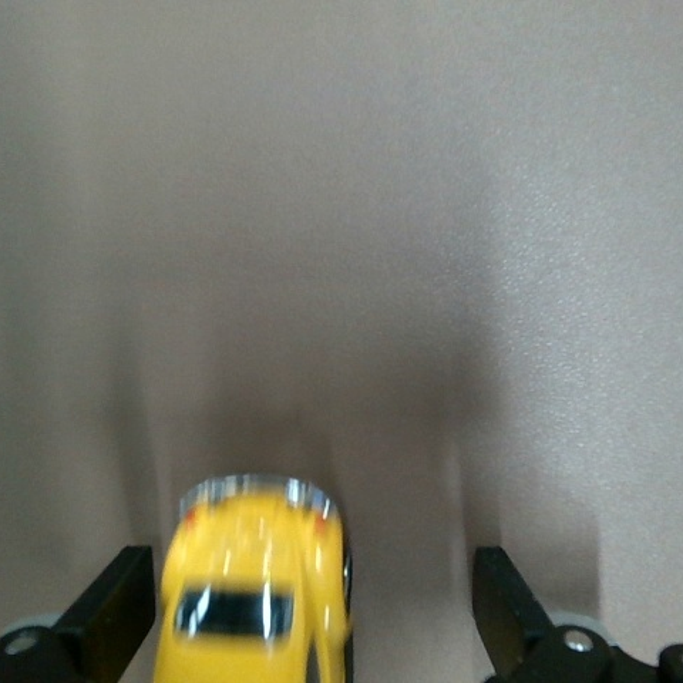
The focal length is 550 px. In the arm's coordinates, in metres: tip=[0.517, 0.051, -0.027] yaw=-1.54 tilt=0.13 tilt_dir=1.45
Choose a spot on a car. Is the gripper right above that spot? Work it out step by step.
Car: at (256, 576)
Spot straight below the gripper: (317, 556)
Offset right in the picture ≈ -0.004 m
Offset up in the picture ≈ 0.016 m (measured parallel to the ground, though from here the point appears below the landing spot)
Picture right, in the arm's axes = (cos(yaw), sin(yaw)) = (cos(-1.54), sin(-1.54)) = (0.031, -1.000)
Picture up, in the arm's axes = (-sin(yaw), cos(yaw)) = (1.000, 0.031)
Move = offset right × picture right + offset up × picture up = -0.004 × (0.031, -1.000) + 0.016 × (1.000, 0.031) = (0.016, 0.004) m
New position = tip + move = (0.517, 0.051) + (0.016, 0.004) = (0.533, 0.055) m
Distance to move = √(0.016² + 0.004²) = 0.016 m
Lined up (within 0.02 m)? 0.016 < 0.02, so yes
